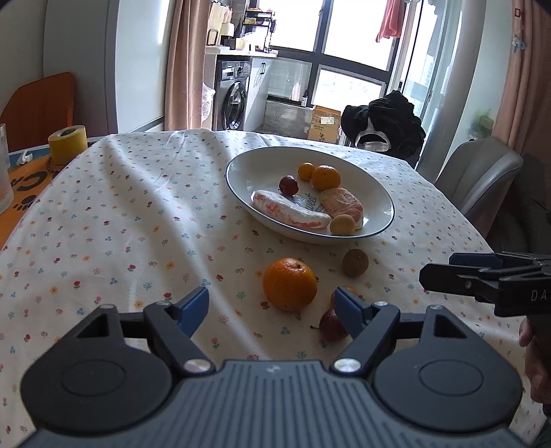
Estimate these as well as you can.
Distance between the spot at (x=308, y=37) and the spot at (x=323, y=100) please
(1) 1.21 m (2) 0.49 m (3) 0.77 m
3
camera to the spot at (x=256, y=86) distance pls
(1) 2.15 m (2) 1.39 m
1
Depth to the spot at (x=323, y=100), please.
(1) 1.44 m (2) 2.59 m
2
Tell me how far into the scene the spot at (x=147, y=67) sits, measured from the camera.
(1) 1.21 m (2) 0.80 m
2
